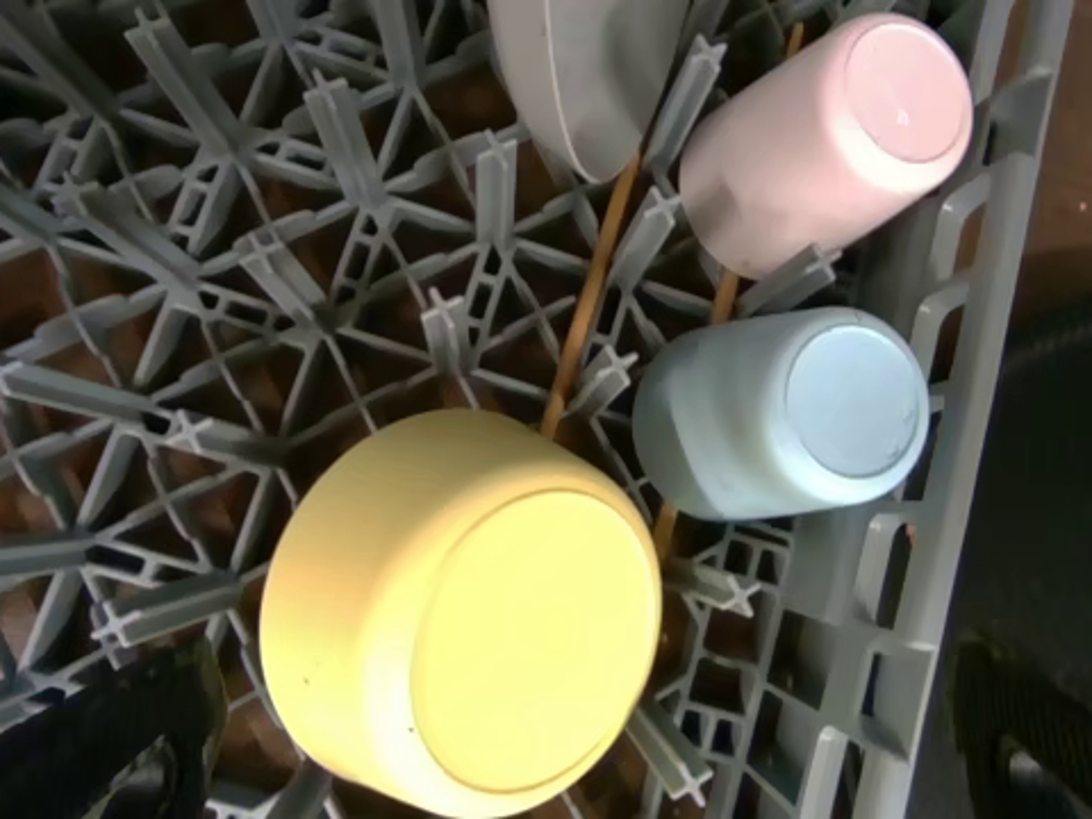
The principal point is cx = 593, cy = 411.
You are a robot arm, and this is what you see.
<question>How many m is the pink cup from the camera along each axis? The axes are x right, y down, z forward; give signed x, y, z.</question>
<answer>[0.071, -0.080, 0.224]</answer>
